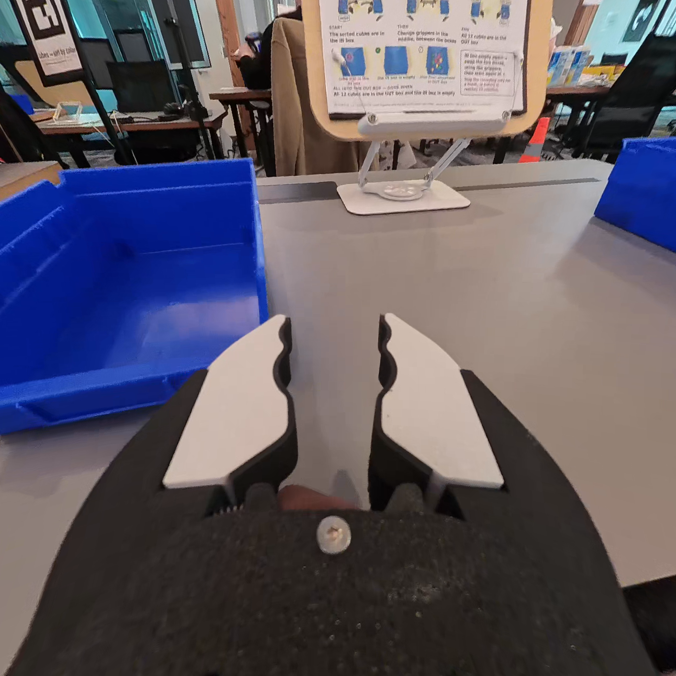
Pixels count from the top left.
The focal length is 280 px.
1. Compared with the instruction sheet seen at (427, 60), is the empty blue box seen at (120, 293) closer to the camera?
yes
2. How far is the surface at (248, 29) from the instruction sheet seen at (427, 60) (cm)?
approximately 558.7 cm
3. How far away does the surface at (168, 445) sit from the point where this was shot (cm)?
approximately 6.8 cm
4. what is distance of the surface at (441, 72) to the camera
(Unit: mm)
approximately 381 mm
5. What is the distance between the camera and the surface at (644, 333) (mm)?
approximately 261 mm
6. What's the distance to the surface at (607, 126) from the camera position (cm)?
approximately 216.7 cm
